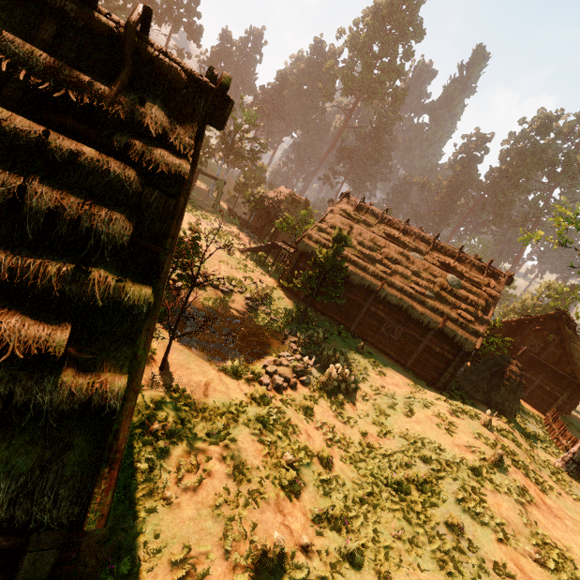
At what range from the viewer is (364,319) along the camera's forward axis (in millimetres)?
19276

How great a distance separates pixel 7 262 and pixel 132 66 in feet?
11.3

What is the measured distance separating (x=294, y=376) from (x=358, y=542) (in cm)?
702

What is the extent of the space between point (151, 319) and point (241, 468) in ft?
18.1

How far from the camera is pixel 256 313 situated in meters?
17.9

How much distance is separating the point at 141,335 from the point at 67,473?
4.76 ft

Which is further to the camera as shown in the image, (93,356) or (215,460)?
(215,460)

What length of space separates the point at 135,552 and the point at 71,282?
5.27 m

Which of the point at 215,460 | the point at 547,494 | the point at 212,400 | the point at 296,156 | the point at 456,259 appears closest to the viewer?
the point at 215,460

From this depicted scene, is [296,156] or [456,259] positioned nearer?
[456,259]

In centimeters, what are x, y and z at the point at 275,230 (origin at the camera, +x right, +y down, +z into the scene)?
(-141, -569, 2842)

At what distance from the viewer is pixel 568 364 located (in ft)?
79.4

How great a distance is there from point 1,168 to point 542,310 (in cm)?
5900

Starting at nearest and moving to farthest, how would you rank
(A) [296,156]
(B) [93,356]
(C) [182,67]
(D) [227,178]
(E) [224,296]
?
(B) [93,356]
(C) [182,67]
(E) [224,296]
(D) [227,178]
(A) [296,156]

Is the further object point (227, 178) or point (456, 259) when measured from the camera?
point (227, 178)

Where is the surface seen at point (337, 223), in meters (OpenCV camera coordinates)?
(3.38, -4.69, 21.09)

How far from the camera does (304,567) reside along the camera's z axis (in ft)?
19.8

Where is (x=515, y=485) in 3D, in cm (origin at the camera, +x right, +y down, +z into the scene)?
(761, 659, 1004)

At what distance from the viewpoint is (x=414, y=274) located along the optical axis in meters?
19.1

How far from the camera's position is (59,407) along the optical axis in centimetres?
292

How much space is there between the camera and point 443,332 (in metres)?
17.5

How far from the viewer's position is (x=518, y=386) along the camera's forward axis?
16.8m

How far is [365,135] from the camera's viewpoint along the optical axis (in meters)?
66.3
